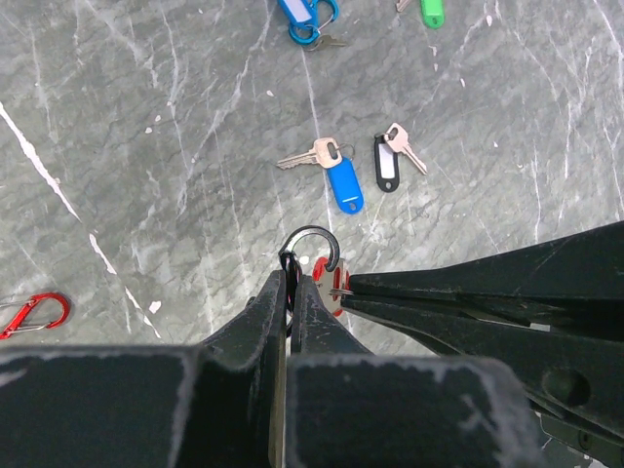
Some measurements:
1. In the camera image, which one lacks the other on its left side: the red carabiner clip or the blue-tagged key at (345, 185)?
the red carabiner clip
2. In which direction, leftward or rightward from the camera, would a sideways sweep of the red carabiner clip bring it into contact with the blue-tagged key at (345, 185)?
rightward
